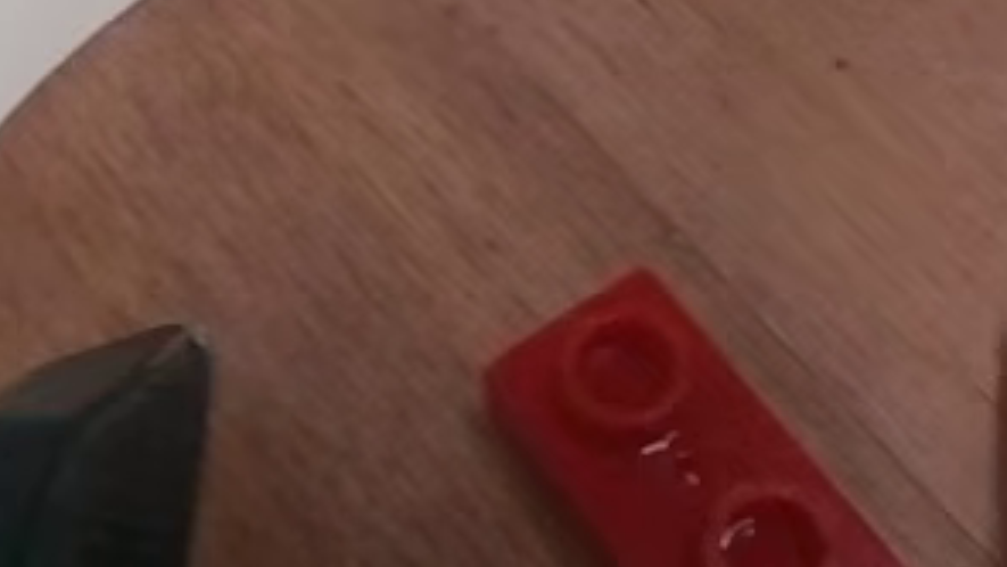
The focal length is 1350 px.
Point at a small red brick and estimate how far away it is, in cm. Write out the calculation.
Pixel: (701, 500)
Edges: (603, 561), (784, 427)
Size in pixels = sqrt((784 - 603)**2 + (561 - 427)**2) = 225 px
Real size ~ 1.7 cm
Distance from the camera = focal length * real size / size in pixels = 1350 * 1.7 / 225 = 10.2 cm
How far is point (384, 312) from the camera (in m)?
0.111
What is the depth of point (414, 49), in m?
0.123
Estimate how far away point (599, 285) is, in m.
0.111
